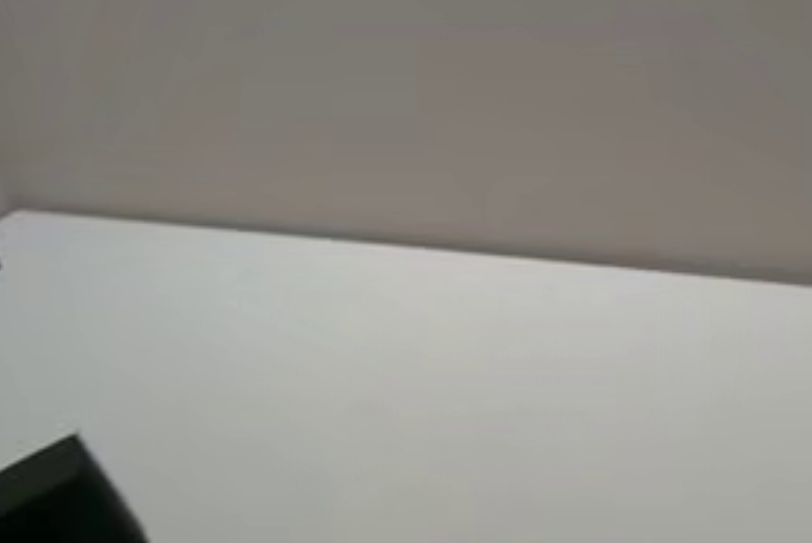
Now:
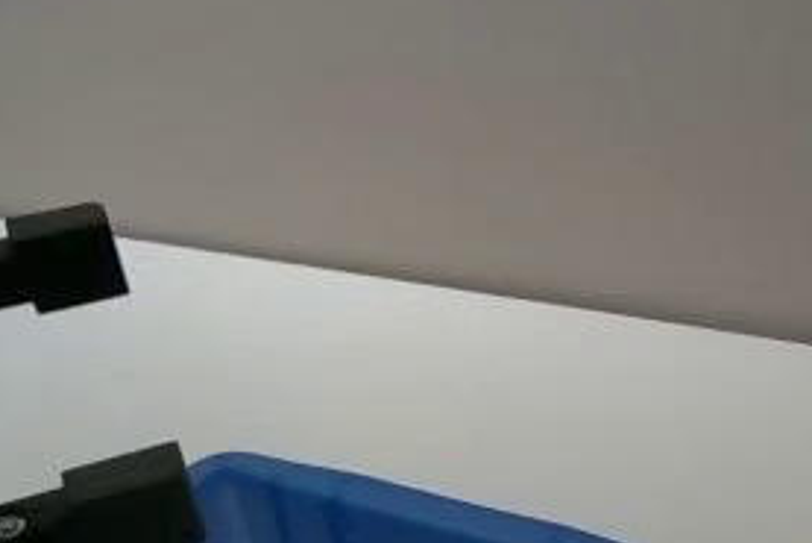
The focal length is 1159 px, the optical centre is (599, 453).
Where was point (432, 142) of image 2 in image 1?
[678, 112]
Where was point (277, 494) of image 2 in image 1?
out of view
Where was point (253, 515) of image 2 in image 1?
out of view
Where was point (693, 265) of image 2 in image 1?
out of view
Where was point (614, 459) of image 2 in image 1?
out of view
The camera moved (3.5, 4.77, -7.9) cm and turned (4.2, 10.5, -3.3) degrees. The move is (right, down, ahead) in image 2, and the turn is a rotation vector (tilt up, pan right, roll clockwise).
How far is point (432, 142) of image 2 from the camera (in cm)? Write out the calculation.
Match in image 1: (678, 112)
Lens distortion: small
With the camera's turn undone = (678, 112) rotated by (-4.2, -10.5, 3.3) degrees = (482, 201)
Parallax in y = 201 - 142 = 59 px
Pixels from centre = 201 - 453 = -252 px
Depth = (focal length * move down - pixels from centre * move ahead) / parallax = (1159 * 4.77 - (-252) * (-7.9)) / 59 = (5528.43 - 1990.8) / 59 = 3537.63 / 59 = 60.0 cm
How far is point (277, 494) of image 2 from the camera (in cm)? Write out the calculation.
Match in image 1: out of view, so can't triangulate
Depth by eye ~ 36.5 cm
